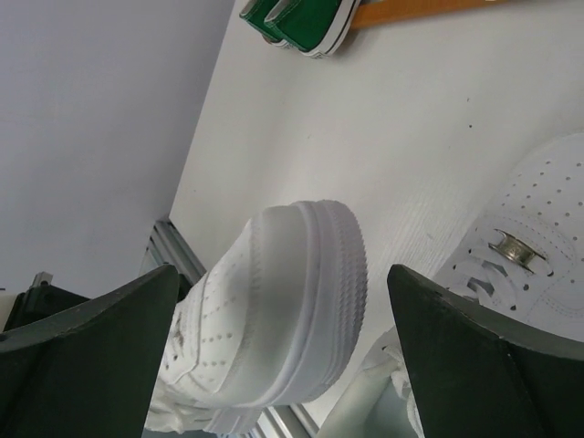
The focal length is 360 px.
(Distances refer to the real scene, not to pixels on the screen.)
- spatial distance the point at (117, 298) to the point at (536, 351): 3.9 in
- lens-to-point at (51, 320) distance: 3.3 in
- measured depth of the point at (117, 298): 3.9 in
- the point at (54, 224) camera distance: 28.0 in
